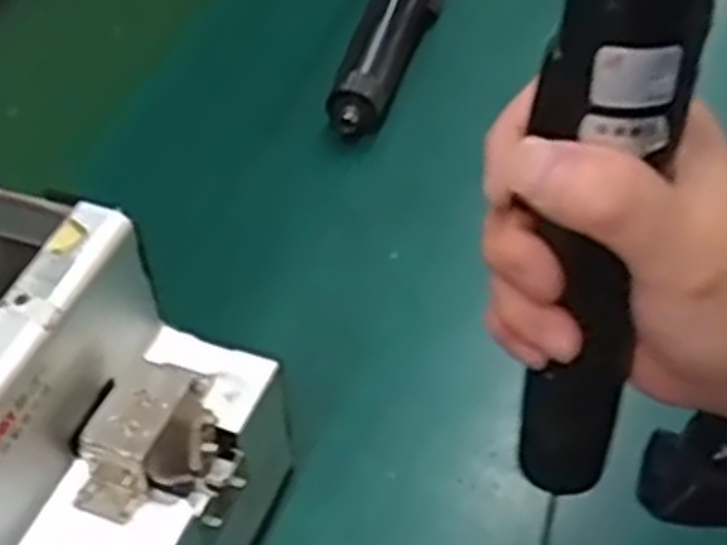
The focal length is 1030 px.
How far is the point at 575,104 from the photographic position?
0.961 feet

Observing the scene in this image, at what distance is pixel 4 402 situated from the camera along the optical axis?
13.34 inches

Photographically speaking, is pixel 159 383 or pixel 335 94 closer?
pixel 159 383

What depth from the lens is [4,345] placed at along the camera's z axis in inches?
13.70

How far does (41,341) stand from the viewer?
0.354m

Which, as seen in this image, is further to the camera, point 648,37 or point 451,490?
point 451,490

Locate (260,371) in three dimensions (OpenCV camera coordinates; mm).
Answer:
(-42, 40, 419)

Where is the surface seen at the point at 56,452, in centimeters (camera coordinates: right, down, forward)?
(-12.0, 7.0, 39.2)

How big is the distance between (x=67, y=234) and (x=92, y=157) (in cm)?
38.9

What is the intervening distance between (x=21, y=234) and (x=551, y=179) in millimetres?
228

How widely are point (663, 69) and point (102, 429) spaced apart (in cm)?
22.5

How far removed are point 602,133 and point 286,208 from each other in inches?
17.84

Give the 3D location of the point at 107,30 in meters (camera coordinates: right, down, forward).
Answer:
(-0.188, -0.176, 0.762)

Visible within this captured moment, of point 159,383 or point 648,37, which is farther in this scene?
point 159,383

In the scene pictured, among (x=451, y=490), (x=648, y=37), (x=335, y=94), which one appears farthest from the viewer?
(x=335, y=94)

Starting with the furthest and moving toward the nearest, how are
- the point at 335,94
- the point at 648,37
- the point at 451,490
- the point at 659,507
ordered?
the point at 335,94
the point at 451,490
the point at 659,507
the point at 648,37

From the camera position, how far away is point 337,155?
0.694 m

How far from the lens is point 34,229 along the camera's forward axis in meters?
0.412

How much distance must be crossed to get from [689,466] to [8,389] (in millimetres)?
242

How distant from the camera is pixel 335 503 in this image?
0.458 m

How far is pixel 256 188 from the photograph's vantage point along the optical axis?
73.0 cm

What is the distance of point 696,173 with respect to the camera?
31.6 centimetres

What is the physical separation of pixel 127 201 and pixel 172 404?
1.333 ft
